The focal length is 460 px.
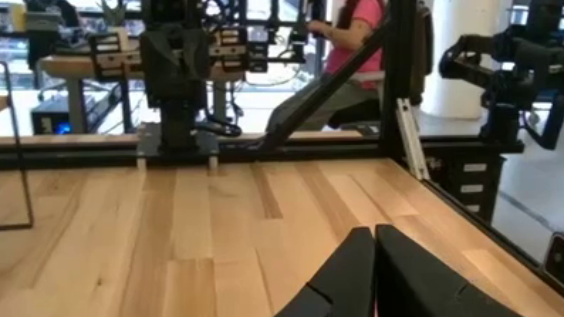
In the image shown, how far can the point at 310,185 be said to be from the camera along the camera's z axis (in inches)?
26.47

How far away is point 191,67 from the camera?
555 millimetres

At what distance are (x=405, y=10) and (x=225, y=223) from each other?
17.87 inches

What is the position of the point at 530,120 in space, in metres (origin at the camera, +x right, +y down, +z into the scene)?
(0.479, -0.074, 0.841)

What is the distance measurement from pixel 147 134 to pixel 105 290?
0.414 metres

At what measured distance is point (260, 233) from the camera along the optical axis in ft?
1.727

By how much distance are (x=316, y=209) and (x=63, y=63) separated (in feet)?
5.276

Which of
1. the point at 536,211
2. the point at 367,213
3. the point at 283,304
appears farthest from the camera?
the point at 536,211

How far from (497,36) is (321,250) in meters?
0.610

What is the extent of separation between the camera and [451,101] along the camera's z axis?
4265mm

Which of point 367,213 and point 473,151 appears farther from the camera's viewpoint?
point 473,151

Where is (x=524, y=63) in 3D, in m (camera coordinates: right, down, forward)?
(0.437, -0.172, 0.788)

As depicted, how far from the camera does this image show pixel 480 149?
837mm

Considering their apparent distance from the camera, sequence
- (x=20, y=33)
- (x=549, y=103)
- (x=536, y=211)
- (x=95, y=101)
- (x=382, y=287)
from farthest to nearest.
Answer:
(x=20, y=33)
(x=536, y=211)
(x=95, y=101)
(x=549, y=103)
(x=382, y=287)

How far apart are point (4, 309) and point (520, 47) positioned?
32.60 inches

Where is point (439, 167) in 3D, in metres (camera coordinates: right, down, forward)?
(0.293, 0.016, 0.828)

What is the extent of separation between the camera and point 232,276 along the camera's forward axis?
44.1cm

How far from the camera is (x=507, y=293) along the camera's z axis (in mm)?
407

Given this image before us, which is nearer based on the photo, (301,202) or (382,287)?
(382,287)

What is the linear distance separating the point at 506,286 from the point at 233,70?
1.386 feet

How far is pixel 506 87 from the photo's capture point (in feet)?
2.687

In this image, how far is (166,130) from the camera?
28.86 inches

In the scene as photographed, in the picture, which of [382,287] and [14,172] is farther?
[14,172]
